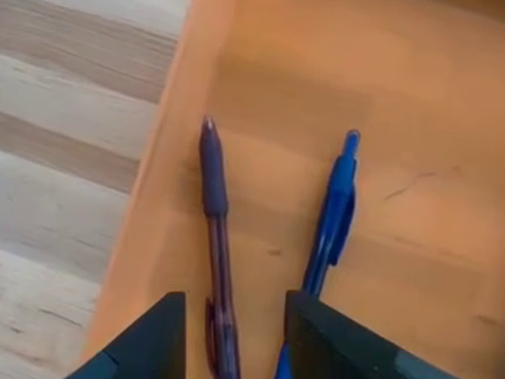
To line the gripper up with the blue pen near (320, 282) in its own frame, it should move 5 cm right and 4 cm down.
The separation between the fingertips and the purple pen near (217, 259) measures 11 cm.
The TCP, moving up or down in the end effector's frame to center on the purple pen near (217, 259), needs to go 3 cm down.
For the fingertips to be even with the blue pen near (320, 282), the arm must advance 10 cm.
